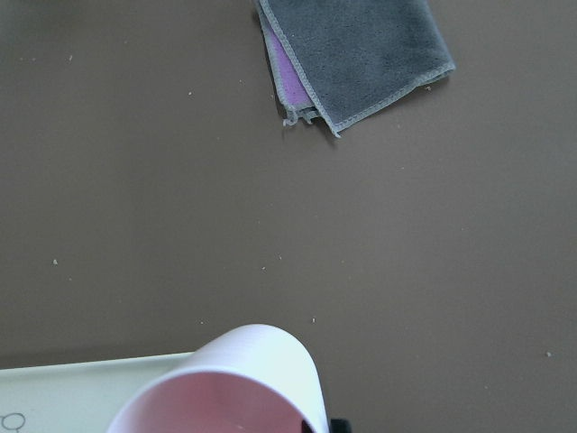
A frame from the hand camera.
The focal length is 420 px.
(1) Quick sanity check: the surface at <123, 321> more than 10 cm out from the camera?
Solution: yes
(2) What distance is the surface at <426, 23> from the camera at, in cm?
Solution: 31.0
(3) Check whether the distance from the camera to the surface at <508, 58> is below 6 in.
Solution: no
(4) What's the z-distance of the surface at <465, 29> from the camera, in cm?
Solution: 31.9
